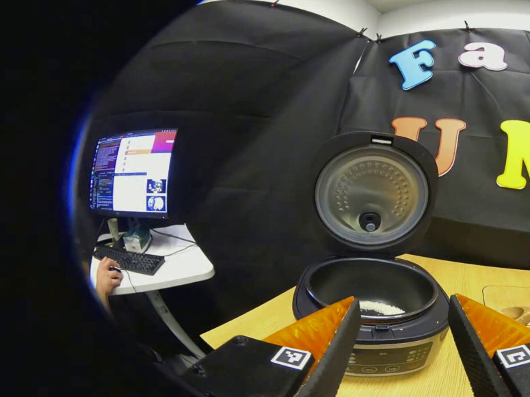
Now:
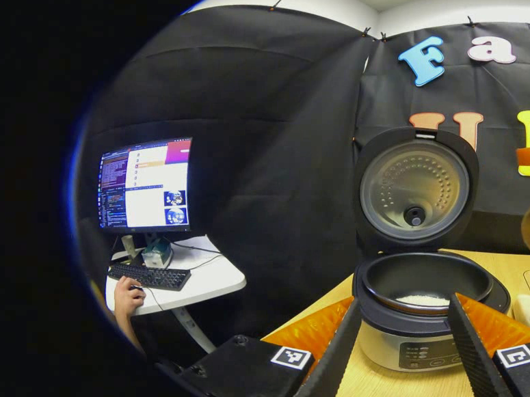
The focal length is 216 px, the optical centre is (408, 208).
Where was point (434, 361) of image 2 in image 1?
[366, 367]
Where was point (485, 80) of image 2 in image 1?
[472, 87]
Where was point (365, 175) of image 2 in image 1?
[320, 177]
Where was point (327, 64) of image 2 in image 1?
[319, 63]
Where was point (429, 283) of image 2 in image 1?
[376, 290]
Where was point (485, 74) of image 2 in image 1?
[473, 80]
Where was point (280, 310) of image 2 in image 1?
[251, 304]
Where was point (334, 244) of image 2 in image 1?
[307, 243]
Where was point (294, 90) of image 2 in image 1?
[282, 87]
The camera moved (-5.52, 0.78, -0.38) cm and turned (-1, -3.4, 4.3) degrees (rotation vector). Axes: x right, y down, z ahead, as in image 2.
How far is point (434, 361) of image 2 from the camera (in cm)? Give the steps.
Same point in image 1: (366, 367)
Lens distortion: too large to triangulate
Estimated depth ≈ 19.8 cm
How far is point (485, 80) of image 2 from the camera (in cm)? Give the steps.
Same point in image 1: (472, 87)
Lens distortion: too large to triangulate
Estimated depth ≈ 72.5 cm
